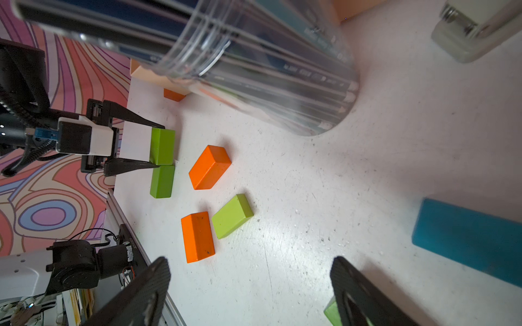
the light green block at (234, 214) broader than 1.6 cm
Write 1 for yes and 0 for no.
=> 1
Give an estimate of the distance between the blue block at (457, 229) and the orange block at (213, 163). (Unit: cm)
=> 22.0 cm
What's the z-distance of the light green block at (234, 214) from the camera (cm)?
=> 22.7 cm
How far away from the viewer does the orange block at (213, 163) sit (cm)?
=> 23.8 cm
